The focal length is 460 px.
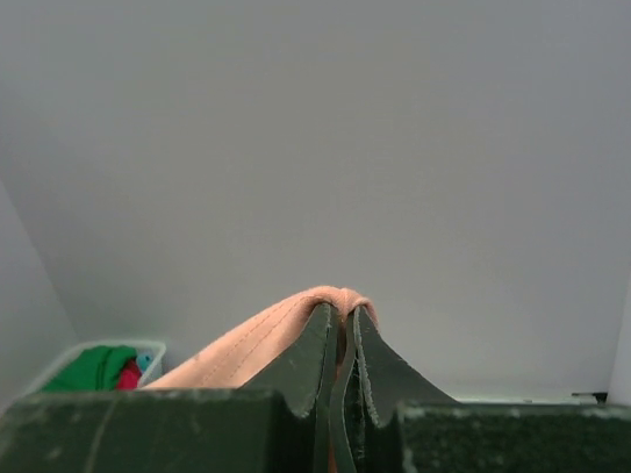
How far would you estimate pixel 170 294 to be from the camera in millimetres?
1003

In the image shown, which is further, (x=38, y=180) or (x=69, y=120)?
(x=38, y=180)

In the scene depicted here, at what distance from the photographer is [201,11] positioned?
2.317 ft

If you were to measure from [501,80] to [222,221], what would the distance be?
53.6cm

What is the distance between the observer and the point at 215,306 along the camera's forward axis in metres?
0.984

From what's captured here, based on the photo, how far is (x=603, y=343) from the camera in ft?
2.627

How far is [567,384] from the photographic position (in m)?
0.860

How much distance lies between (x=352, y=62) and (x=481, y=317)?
20.08 inches

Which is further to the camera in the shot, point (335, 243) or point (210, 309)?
point (210, 309)

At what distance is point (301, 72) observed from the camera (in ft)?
2.337

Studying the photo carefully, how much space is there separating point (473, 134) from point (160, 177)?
1.829 feet

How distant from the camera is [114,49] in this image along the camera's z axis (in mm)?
773

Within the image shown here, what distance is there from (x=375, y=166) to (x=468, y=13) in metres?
0.258

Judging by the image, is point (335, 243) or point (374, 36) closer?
point (374, 36)

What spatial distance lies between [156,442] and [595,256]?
0.853 meters

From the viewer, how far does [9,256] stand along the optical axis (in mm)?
994

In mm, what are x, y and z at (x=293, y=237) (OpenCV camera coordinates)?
(-40, 3, 858)

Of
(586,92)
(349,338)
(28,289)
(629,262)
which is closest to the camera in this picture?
(349,338)

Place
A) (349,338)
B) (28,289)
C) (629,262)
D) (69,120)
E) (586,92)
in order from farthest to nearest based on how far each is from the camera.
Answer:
(28,289) > (69,120) > (629,262) > (586,92) > (349,338)

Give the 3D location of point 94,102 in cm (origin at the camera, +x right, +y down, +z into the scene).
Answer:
(-38.4, -23.3, 82.9)

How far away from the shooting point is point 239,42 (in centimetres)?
71.3

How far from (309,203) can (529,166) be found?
0.368 meters

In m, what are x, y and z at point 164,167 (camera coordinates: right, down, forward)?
(-0.274, -0.124, 0.856)
